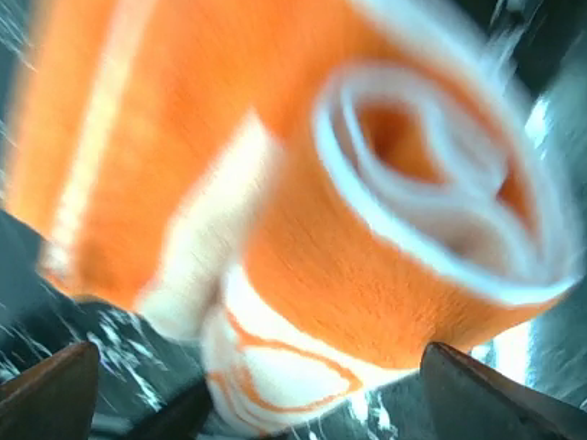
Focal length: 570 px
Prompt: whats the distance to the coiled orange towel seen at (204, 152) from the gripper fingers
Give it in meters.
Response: Approx. 0.086 meters.

